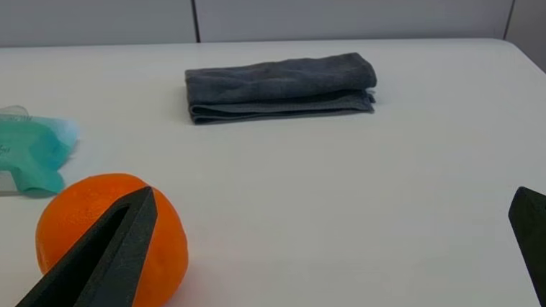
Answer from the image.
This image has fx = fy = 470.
Pushing the orange at x=81, y=203 to the cloth at x=298, y=86 moves it, in depth from the camera, farther
The orange at x=81, y=203, compared to the cloth at x=298, y=86, appears on the left side in the image.
The vertical direction in the picture that takes the orange at x=81, y=203 to the cloth at x=298, y=86 is up.
